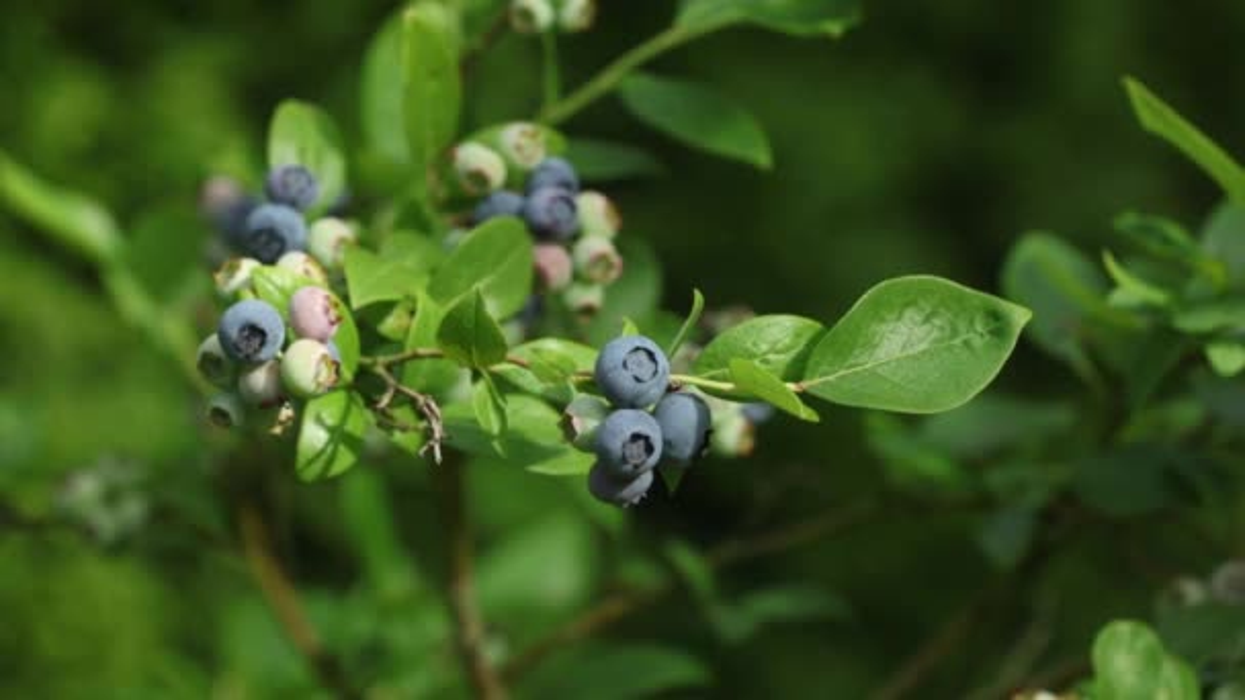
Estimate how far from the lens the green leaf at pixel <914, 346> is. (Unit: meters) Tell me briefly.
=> The distance between the lens and the green leaf at pixel <914, 346> is 0.452m.
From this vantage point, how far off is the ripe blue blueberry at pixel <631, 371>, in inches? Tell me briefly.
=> The camera is separated from the ripe blue blueberry at pixel <631, 371> by 17.3in.
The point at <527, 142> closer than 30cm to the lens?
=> No.
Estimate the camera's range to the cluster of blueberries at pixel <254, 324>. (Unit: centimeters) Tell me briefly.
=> The depth of the cluster of blueberries at pixel <254, 324> is 45.6cm.
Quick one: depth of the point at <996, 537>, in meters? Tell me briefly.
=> The distance between the lens and the point at <996, 537> is 0.644m.
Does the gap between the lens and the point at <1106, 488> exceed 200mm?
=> Yes.
